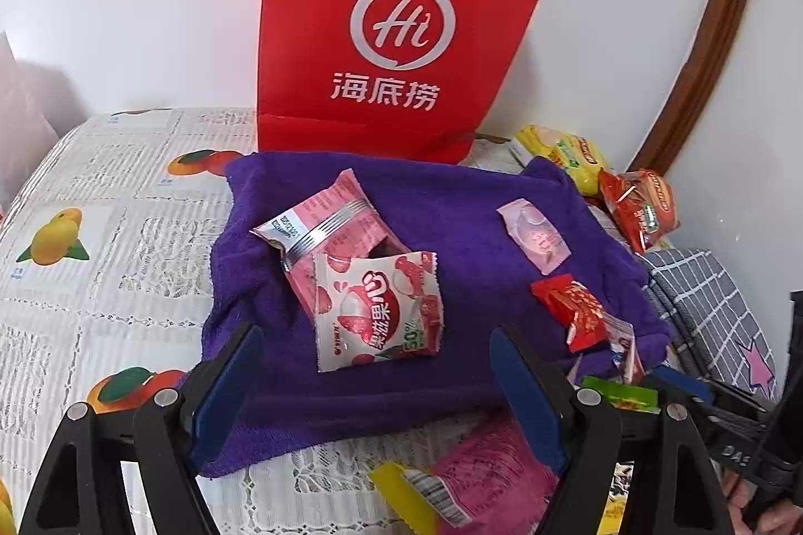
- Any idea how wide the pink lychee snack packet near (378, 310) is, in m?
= 0.077
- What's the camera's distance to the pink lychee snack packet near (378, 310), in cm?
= 19.2
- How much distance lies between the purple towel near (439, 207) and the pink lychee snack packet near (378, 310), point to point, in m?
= 0.147
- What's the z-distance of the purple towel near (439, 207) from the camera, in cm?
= 31.0
